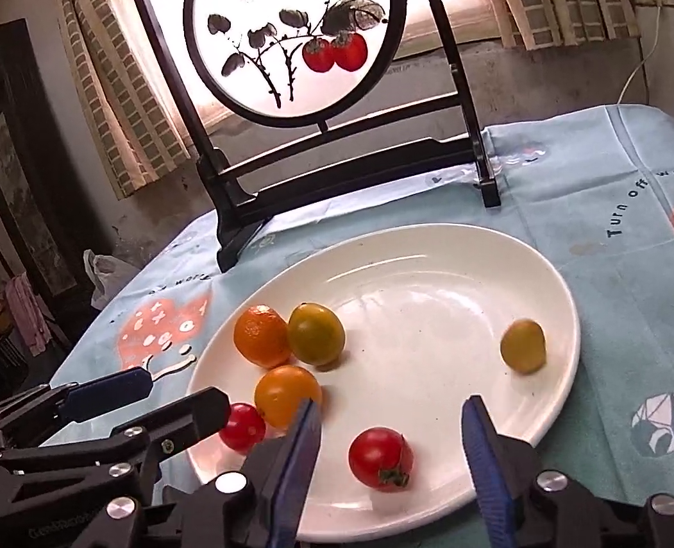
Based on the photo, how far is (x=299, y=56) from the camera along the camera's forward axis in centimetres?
41.0

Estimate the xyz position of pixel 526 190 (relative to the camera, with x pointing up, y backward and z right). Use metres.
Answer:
(0.088, -0.361, 0.189)

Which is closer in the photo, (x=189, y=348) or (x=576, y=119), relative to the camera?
(x=189, y=348)

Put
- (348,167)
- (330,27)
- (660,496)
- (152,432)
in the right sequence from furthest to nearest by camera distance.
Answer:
(348,167)
(330,27)
(152,432)
(660,496)

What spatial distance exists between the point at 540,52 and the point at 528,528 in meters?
1.062

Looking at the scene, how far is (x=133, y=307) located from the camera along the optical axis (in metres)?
0.515

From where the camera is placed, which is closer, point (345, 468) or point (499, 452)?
point (499, 452)

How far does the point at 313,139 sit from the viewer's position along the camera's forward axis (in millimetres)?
463

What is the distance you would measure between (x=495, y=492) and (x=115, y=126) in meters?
1.291

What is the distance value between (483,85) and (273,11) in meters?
0.707

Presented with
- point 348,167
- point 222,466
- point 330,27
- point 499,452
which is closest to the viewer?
point 499,452

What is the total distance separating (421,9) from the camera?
835mm

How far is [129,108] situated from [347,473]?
4.222 ft

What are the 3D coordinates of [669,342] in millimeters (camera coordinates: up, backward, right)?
(-33, -151, 173)

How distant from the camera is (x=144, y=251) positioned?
1497mm

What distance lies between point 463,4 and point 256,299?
94.6 cm

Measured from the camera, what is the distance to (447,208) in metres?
0.408

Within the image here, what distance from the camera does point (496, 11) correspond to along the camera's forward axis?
0.700 m

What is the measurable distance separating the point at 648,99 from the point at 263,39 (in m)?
0.959

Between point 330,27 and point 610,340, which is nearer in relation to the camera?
point 610,340

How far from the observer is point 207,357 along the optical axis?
0.285 m

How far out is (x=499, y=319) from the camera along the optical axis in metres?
0.233

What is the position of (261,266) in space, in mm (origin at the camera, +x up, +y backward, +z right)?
(9, -445, -86)
